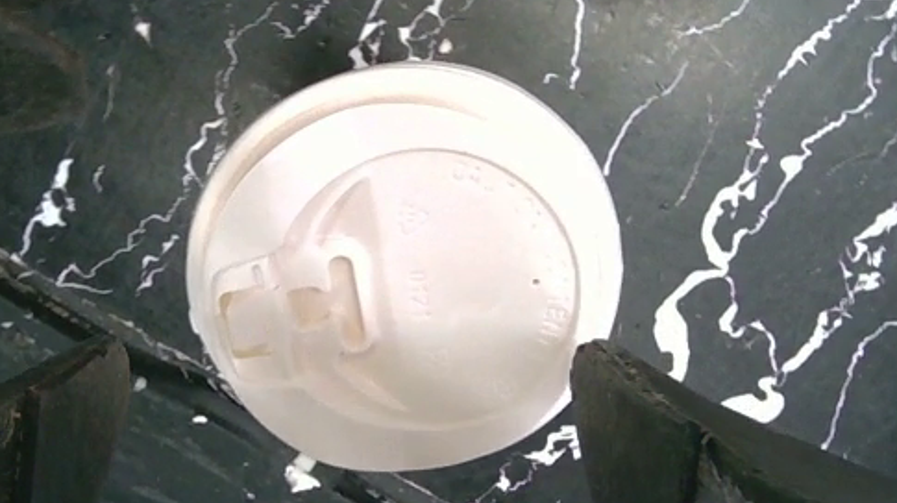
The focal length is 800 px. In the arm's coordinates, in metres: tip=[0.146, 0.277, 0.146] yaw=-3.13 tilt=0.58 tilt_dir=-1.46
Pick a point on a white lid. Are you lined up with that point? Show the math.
White lid: pixel (409, 270)
Spot straight below the gripper: (347, 341)
Offset right in the image ~ 0.012 m
Offset up in the image ~ 0.015 m
Image right, in the arm's axes = (cos(yaw), sin(yaw)) = (cos(-3.13), sin(-3.13)) = (-1.000, -0.012)
Image up, in the arm's axes = (-sin(yaw), cos(yaw)) = (0.012, -1.000)
Move = offset right * image right + offset up * image up = 0.012 * (-1.000, -0.012) + 0.015 * (0.012, -1.000) = (-0.012, -0.015) m
Goal = tip + move = (0.146, 0.277) + (-0.012, -0.015) = (0.134, 0.262) m
Distance to move = sqrt((-0.012)**2 + (-0.015)**2) = 0.019 m
Lined up (within 0.02 m)? 0.019 < 0.02, so yes
